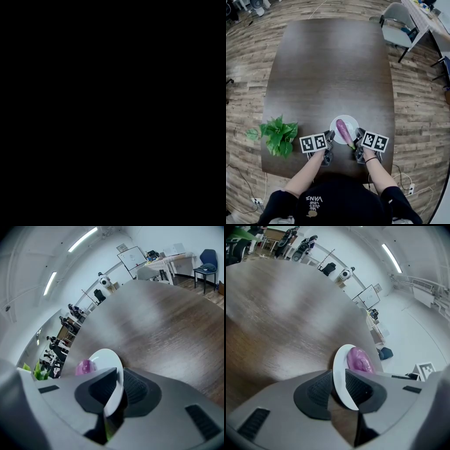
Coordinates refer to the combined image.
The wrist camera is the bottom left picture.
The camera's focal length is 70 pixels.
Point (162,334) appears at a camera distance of 9.6 centimetres.
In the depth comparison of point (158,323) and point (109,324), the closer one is point (158,323).
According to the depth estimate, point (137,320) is 16.0 centimetres from the camera.
